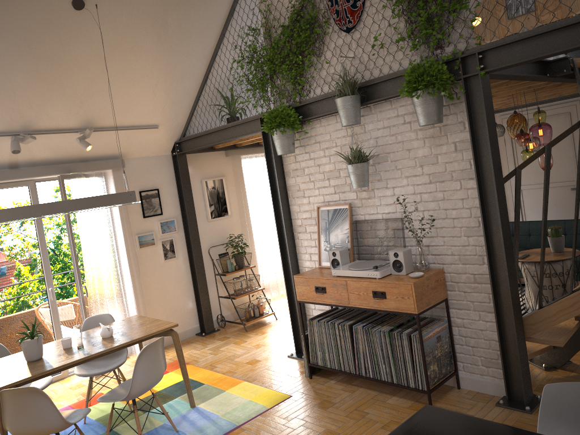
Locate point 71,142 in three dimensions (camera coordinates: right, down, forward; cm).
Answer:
(-236, -58, 542)

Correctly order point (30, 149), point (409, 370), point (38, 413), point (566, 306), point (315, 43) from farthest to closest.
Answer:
point (30, 149), point (315, 43), point (409, 370), point (566, 306), point (38, 413)

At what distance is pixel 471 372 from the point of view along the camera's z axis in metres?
3.89

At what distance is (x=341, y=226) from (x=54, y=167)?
3.19m

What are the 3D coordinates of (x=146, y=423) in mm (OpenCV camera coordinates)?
(-1187, 1879, 4149)

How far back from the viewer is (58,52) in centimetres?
456

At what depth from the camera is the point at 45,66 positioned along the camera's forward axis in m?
4.59

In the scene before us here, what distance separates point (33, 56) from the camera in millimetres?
4452

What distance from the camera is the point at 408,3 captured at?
3.73 m

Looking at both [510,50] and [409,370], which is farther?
[409,370]

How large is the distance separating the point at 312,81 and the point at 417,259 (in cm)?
191

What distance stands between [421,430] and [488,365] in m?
2.34

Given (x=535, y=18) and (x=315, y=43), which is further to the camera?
(x=535, y=18)

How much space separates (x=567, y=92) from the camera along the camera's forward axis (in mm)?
6588

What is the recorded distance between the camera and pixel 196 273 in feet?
21.1

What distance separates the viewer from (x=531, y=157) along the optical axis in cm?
350

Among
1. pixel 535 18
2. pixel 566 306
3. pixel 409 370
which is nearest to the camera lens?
pixel 566 306

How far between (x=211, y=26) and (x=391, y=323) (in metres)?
3.53

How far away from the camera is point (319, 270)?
4594 millimetres

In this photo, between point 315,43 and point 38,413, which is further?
point 315,43

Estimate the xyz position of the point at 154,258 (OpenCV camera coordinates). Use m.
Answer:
(-1.69, 0.78, 6.24)

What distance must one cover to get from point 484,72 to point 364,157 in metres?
1.14

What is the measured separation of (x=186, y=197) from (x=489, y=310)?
3979 mm
